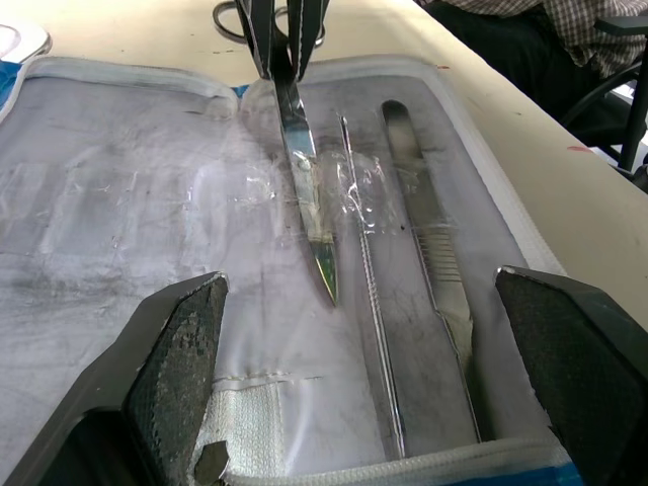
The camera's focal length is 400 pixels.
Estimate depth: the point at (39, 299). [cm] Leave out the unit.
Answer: 10.3
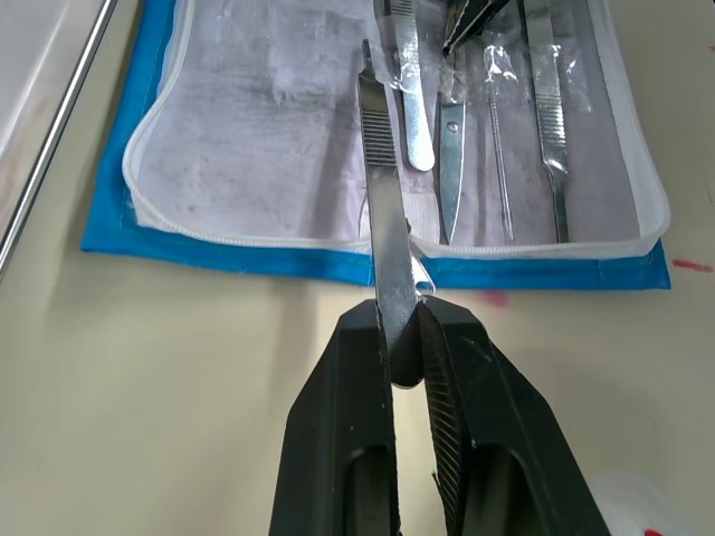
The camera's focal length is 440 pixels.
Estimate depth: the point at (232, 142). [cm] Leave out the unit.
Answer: 14.8
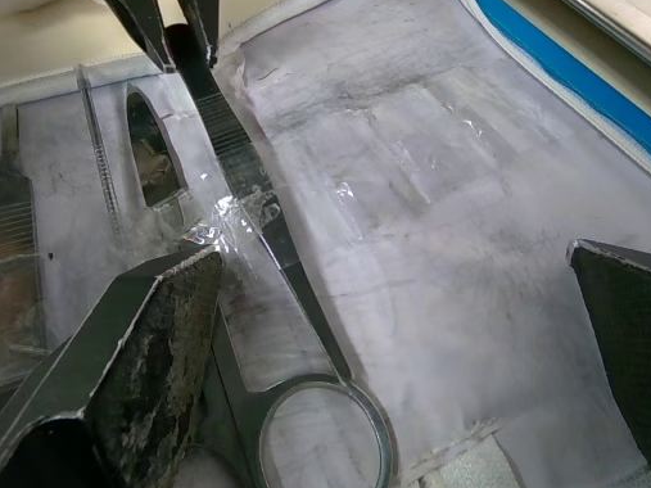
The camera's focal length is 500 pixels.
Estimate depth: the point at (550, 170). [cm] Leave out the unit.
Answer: 11.8
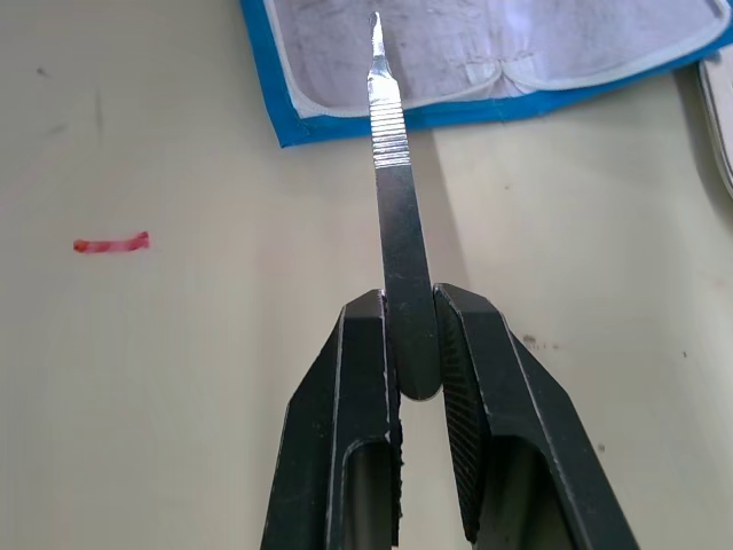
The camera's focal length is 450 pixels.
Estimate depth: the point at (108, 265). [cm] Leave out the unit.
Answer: 14.4
